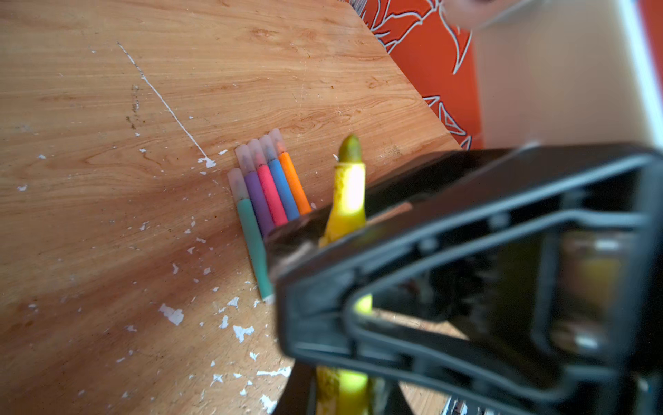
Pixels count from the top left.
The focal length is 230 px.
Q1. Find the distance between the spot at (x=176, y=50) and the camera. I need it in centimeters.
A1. 30.0

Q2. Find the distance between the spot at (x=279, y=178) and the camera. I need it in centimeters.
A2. 27.0

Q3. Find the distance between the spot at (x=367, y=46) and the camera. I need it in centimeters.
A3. 57.8

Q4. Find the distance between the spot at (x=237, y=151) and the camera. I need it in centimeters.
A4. 26.7

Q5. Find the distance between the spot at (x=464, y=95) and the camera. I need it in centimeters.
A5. 60.6

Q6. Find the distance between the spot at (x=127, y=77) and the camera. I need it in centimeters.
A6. 25.2

